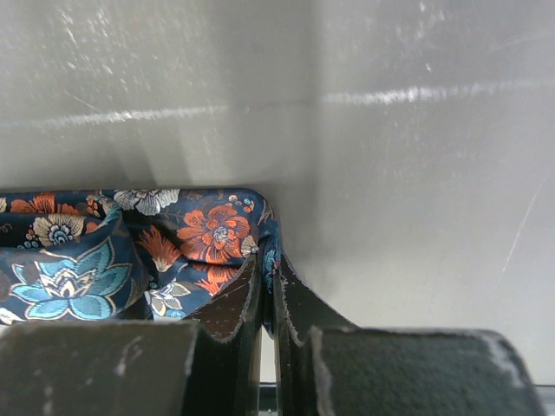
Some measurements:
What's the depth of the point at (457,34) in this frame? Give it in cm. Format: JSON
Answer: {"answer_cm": 9.4}
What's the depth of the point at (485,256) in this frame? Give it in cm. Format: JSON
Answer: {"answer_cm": 14.2}
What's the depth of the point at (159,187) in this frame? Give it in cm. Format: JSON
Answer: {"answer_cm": 13.2}
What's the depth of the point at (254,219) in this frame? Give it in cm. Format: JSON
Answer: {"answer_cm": 13.2}
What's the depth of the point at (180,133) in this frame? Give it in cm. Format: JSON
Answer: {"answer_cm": 11.8}
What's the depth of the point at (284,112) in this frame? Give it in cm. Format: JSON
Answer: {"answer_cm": 11.1}
